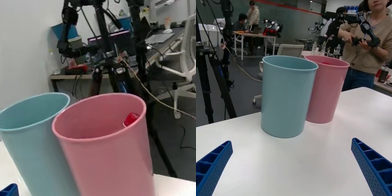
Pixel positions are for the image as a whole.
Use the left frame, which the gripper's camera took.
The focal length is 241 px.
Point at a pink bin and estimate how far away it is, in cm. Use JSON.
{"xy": [109, 168], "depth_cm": 36.9}
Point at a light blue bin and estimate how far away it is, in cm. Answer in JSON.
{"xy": [39, 151], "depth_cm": 45.9}
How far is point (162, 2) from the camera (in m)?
3.297
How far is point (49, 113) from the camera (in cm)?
58.4
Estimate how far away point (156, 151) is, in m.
1.983
